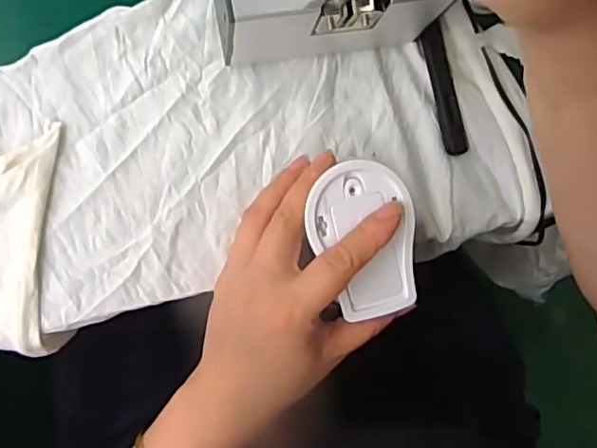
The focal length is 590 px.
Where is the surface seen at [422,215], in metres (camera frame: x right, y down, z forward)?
(0.082, -0.005, 0.388)

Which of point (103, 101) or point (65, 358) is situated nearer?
point (103, 101)

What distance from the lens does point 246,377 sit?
0.323 meters

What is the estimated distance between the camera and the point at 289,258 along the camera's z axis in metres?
0.326

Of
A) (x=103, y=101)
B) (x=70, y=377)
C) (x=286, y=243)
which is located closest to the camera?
(x=286, y=243)

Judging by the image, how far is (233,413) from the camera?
13.01 inches

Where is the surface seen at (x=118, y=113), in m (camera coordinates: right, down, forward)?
(-0.111, -0.068, 0.363)

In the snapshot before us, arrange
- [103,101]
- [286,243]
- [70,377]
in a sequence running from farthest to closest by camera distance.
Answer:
[70,377] > [103,101] > [286,243]

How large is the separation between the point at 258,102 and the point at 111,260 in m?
0.135

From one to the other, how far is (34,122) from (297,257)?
0.585ft

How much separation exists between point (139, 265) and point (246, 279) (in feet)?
0.251

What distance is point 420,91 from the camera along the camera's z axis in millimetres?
391

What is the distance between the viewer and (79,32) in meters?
0.358

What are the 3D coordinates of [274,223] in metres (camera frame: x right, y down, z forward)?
(-0.013, 0.000, 0.328)

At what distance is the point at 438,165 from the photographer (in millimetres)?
388

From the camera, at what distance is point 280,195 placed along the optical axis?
34.1cm

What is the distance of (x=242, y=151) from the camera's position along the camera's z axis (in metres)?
0.375

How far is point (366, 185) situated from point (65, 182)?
182 millimetres

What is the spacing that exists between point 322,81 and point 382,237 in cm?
12.0

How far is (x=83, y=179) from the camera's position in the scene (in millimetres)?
359

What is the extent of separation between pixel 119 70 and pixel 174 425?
0.712 ft

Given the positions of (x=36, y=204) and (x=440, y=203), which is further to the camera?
(x=440, y=203)

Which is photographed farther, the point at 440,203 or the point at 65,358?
the point at 65,358
